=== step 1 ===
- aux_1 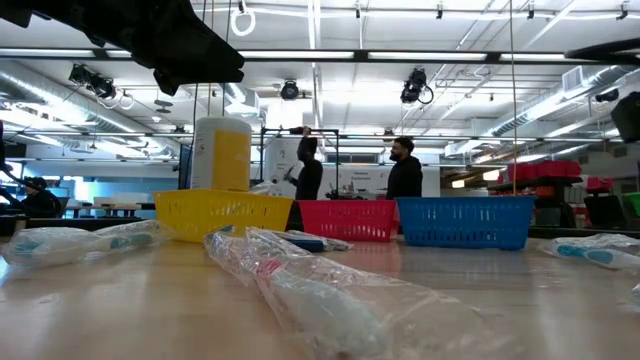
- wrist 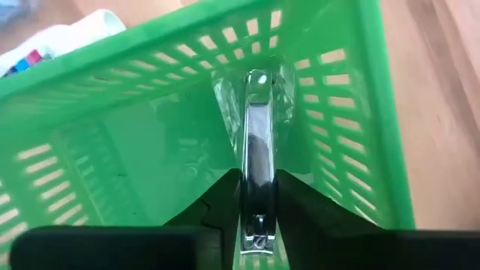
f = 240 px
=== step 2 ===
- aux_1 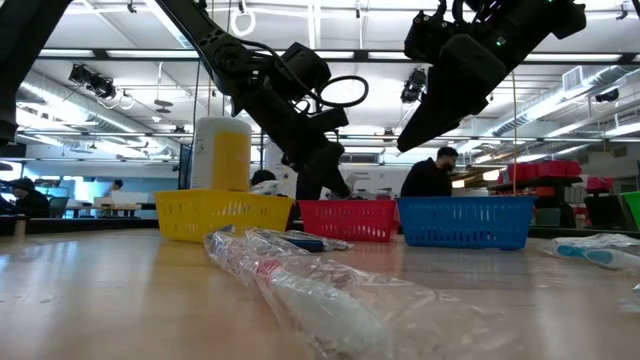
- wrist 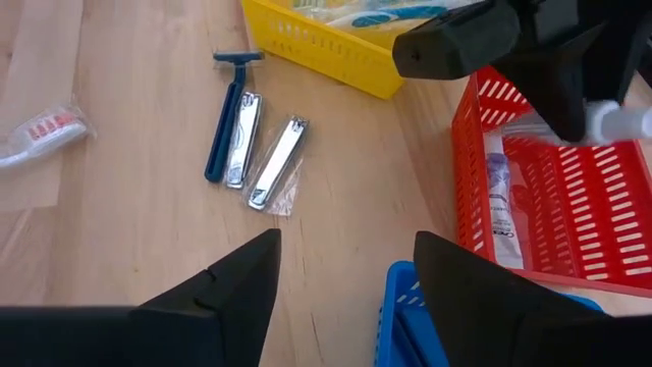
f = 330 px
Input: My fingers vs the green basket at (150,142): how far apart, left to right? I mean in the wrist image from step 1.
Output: 55 millimeters to the left.
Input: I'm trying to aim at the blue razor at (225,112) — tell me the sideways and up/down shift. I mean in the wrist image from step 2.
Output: 86 millimeters to the left, 19 millimeters up.
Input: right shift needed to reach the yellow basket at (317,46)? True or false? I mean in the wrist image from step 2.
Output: False.
